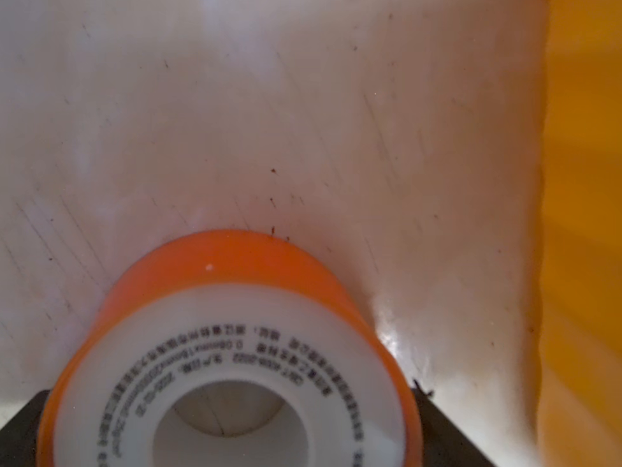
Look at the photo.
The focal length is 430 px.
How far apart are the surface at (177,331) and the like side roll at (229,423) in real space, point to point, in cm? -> 4.8 centimetres or so.
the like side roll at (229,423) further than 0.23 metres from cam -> nope
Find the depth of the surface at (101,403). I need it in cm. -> It's about 6.8 centimetres away.
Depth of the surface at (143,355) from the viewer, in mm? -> Approximately 68 millimetres.
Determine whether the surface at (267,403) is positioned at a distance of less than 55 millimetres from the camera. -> nope
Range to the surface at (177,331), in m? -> Around 0.068 metres.
